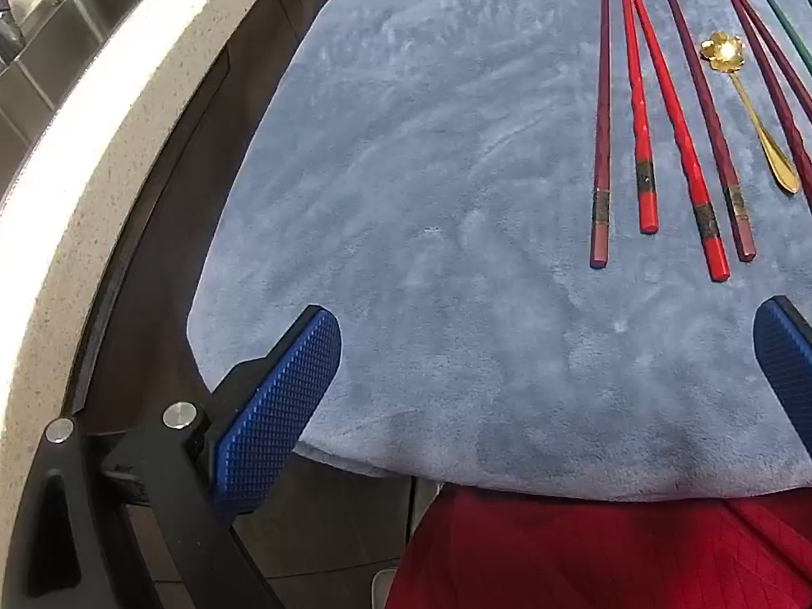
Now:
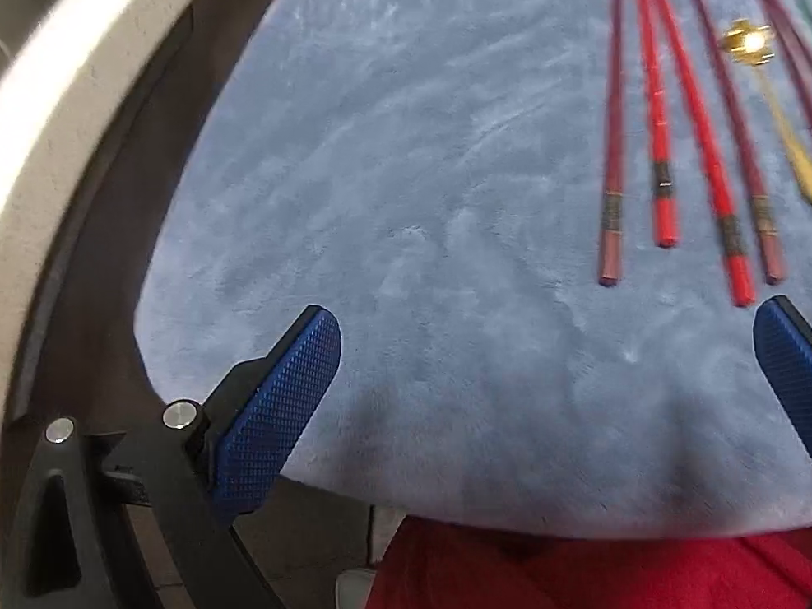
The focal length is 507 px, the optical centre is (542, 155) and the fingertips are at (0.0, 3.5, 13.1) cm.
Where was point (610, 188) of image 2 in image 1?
[599, 186]
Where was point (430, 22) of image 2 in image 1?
[442, 55]
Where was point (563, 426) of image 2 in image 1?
[563, 389]
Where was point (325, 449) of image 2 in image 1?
[358, 419]
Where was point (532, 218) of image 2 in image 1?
[534, 215]
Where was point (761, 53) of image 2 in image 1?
[736, 60]
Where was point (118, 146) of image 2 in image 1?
[168, 175]
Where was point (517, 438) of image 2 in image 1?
[523, 401]
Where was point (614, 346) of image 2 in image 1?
[605, 320]
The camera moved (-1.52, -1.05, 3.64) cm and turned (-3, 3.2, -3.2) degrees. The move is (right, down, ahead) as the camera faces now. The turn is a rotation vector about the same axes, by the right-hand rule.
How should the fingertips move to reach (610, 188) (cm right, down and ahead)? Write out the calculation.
Match in image 1: (599, 186)
Lens distortion: small
Corrected for the turn = (599, 186) rotated by (3, -3.2, 3.2) degrees = (569, 162)
Disparity in x = 569 - 610 = -41 px
Pixels from centre = 569 - 542 = 27 px
Depth = (focal length × move right - pixels from centre × move ahead) / disparity = (507 × (-1.52) - 27 × 3.64) / (-41) = (-770.64 - 98.28) / (-41) = -868.92 / (-41) = 21.2 cm
Right of the camera = (x - centre x) × depth / focal length = (610 - 542) × 21.2 / 507 = 2.8 cm
Down from the camera = (y - centre y) × depth / focal length = (188 - 155) × 21.2 / 507 = 1.4 cm
From the fingertips = (right, down, depth) - fingertips = (2.8, 1.4, 21.2) - (0.0, 3.5, 13.1) = (2.8, -2.1, 8.1) cm
If I closed now, would that point be between the fingertips? no
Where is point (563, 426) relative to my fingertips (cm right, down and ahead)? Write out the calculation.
Match in image 1: (563, 389)
Lens distortion: too large to triangulate
Depth ≈ 16.5 cm
Right of the camera ≈ 0.8 cm
Down from the camera ≈ 9.8 cm
From the fingertips = (right, down, depth) - fingertips = (0.8, 9.8, 16.5) - (0.0, 3.5, 13.1) = (0.8, 6.3, 3.4) cm
If I closed now, would that point be between the fingertips? no
